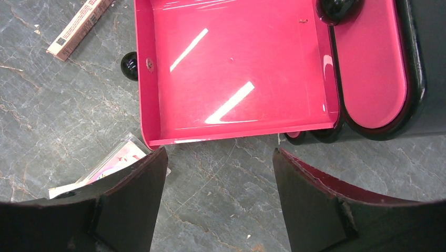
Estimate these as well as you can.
Input: Give me the range from the camera to the pulled-out pink drawer located at (236, 68).
Output: 24 centimeters
Input: For alignment with the pulled-out pink drawer located at (236, 68), would you move the gripper left or right?
Output: Right
